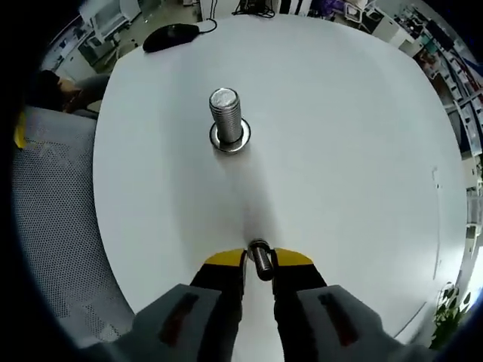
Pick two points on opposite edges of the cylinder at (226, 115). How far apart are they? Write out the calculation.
Physical size ≈ 1.8 cm
Edges: (213, 119), (240, 111)
Size in the image = √((240 − 213)² + (119 − 111)²) = 28 px
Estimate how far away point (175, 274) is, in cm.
12.2
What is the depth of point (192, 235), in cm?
13.0
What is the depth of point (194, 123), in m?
0.148
